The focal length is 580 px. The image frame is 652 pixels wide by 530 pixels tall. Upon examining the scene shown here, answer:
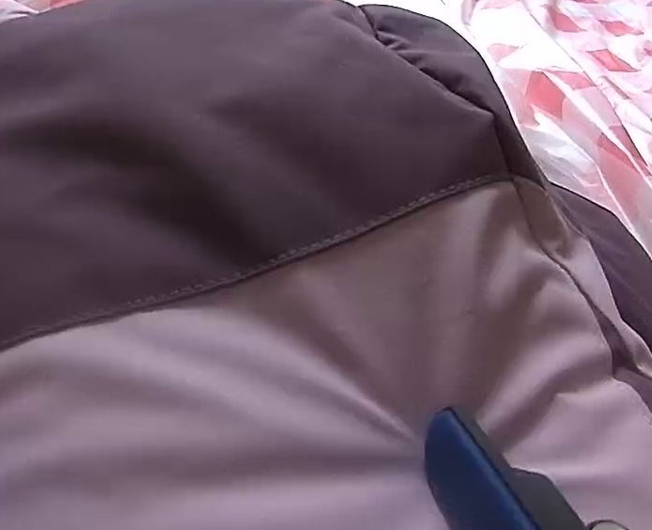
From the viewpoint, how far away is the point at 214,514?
0.332 feet

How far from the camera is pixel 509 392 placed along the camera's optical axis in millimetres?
132

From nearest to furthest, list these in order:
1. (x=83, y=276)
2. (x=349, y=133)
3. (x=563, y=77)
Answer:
(x=83, y=276), (x=349, y=133), (x=563, y=77)

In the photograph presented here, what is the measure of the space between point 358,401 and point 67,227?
77mm

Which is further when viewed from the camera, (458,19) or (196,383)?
(458,19)

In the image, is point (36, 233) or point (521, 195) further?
point (521, 195)

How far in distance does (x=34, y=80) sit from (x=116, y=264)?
0.061 m

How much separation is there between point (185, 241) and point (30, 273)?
3.7cm

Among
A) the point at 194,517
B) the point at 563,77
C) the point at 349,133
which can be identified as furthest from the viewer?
the point at 563,77

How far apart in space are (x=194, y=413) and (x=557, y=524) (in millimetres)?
71

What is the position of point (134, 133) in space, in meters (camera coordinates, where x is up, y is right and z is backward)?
(0.032, -0.046, -0.133)

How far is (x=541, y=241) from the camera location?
15.0cm

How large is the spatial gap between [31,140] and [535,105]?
422mm

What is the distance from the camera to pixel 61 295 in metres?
0.119

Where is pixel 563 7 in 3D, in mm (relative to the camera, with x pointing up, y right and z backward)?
(344, 347, -705)

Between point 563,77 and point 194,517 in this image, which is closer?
point 194,517

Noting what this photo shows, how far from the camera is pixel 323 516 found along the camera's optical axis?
107 mm

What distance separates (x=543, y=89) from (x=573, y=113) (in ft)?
0.121

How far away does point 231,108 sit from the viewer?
13.8 centimetres

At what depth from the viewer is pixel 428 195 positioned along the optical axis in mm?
145

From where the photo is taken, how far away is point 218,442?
0.109 m

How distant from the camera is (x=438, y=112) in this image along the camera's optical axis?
0.495ft

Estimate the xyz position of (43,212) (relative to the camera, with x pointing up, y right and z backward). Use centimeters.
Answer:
(1.2, -6.5, -12.4)
